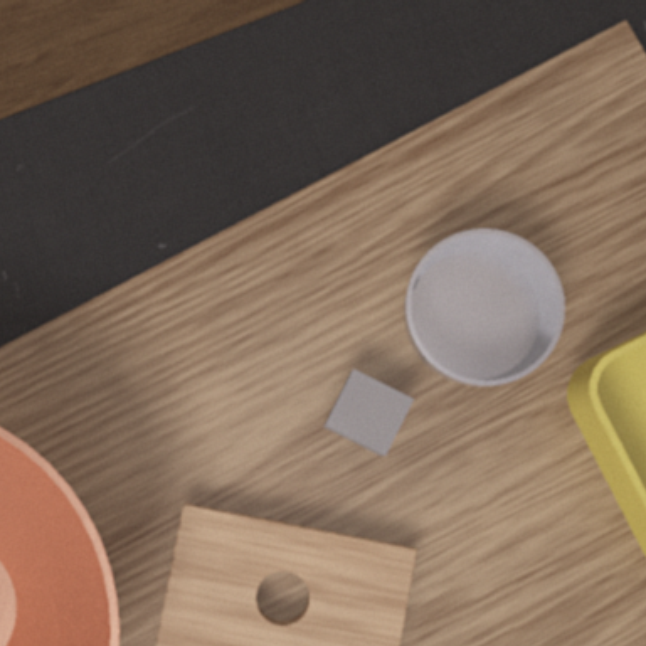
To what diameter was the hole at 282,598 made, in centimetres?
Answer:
2.5
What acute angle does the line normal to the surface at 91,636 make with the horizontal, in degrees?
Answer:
39
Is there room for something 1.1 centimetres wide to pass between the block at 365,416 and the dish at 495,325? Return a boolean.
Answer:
True
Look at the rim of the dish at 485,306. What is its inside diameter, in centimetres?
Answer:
6.7
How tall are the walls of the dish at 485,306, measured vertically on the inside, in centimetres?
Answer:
2.2
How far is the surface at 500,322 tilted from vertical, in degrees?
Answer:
90
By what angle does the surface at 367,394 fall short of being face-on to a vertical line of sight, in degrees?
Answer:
0
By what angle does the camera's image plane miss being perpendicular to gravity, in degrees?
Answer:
10
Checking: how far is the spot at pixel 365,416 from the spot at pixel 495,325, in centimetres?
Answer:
7.8
